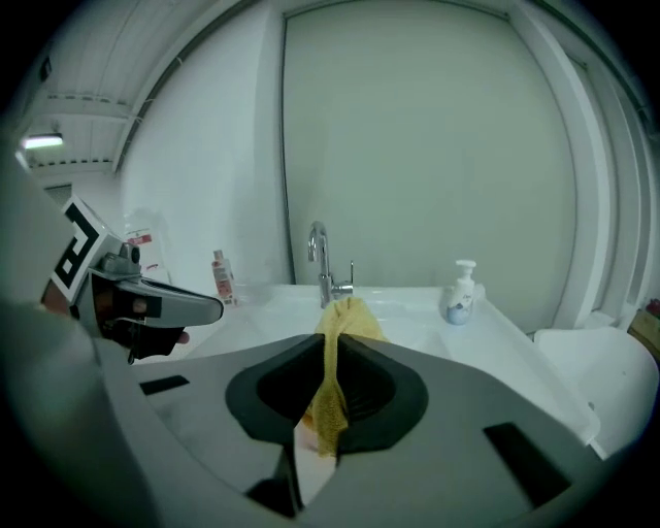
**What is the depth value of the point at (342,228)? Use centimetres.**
61.2 cm.

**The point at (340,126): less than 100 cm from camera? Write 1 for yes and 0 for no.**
1

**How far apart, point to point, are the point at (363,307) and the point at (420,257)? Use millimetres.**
Close to 538 mm.

